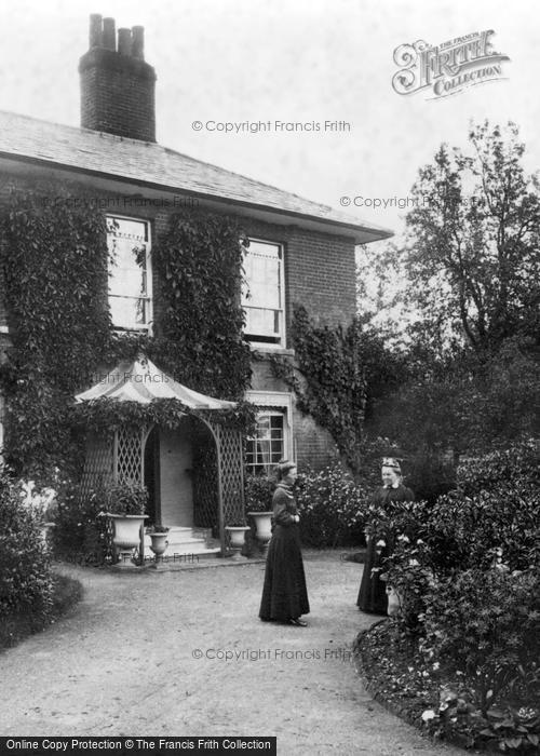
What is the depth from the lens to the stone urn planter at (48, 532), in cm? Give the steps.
Edge pixels: (49, 522), (45, 545)
Actual size across the view ≈ 31.9 cm
Size in the image = √((49 - 45)² + (545 - 522)²) = 23 px
Focal length ≈ 840 px
Distance from the camera = focal length · actual size / size in the image = 840 · 31.9 / 23 = 1165.0 cm
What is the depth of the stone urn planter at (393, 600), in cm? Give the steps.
Edge pixels: (391, 587), (392, 616)
Actual size across the view ≈ 28.1 cm
Size in the image = √((392 - 391)² + (616 - 587)²) = 29 px
Distance from the camera = focal length · actual size / size in the image = 840 · 28.1 / 29 = 813.9 cm
